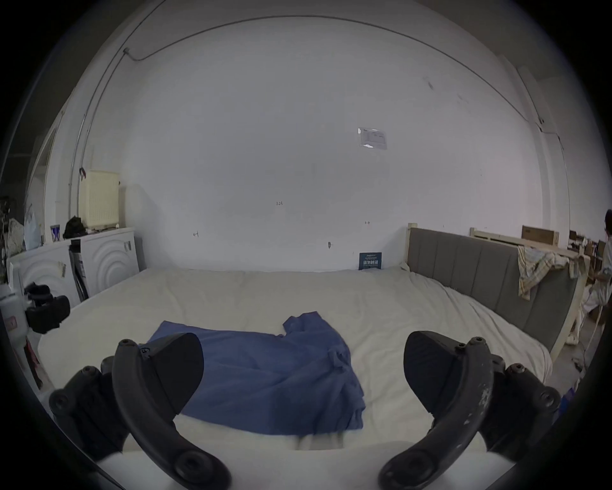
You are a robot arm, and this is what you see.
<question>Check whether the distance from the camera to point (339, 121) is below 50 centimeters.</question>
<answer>no</answer>
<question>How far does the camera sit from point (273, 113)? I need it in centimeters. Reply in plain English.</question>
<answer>In camera coordinates, point (273, 113) has a depth of 106.1 centimeters.</answer>
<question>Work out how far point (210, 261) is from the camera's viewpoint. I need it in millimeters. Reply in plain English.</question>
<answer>Point (210, 261) has a depth from the camera of 1213 millimeters.</answer>
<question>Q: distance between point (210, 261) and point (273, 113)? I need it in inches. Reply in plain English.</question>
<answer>The estimated distance from point (273, 113) to point (210, 261) is 46.2 inches.</answer>
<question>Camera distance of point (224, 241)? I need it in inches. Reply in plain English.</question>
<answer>In this image, the depth of point (224, 241) is roughly 47.1 inches.</answer>
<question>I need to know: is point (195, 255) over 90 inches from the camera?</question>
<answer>no</answer>
